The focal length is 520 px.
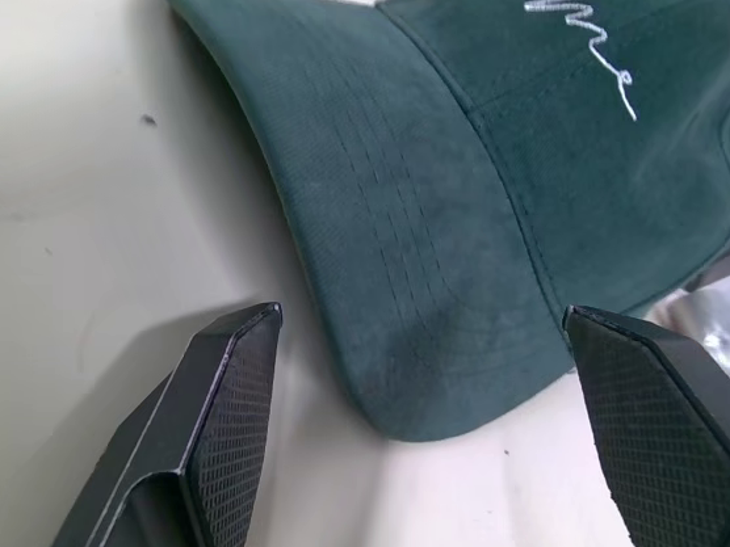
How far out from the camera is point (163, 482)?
2.19 inches

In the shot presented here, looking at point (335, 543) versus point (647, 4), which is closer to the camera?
point (335, 543)

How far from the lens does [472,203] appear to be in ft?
0.442

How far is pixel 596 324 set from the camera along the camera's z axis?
91mm

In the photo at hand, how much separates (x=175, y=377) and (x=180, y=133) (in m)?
0.071

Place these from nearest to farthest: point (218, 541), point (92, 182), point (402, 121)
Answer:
1. point (218, 541)
2. point (92, 182)
3. point (402, 121)

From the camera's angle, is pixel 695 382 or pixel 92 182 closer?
pixel 695 382

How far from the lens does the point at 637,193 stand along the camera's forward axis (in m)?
0.172

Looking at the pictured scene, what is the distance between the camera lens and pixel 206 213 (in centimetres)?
11.4

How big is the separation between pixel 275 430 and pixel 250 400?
23mm

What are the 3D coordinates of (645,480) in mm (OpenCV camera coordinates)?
(39, 29, 73)

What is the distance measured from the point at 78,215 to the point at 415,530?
98 mm

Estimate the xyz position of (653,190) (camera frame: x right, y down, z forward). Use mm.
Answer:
(95, -27, 175)

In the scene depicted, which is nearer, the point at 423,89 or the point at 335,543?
the point at 335,543

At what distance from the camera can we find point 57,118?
0.322 ft

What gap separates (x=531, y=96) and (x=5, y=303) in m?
0.149

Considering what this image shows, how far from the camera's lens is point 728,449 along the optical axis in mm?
59

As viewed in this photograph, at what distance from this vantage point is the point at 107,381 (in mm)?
80

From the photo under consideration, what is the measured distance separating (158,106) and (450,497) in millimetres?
122

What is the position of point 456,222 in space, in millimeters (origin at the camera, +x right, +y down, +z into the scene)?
(22, -12, 129)

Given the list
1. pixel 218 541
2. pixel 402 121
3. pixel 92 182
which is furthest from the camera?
pixel 402 121

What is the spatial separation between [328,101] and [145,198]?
47 mm

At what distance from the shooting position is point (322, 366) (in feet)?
0.391
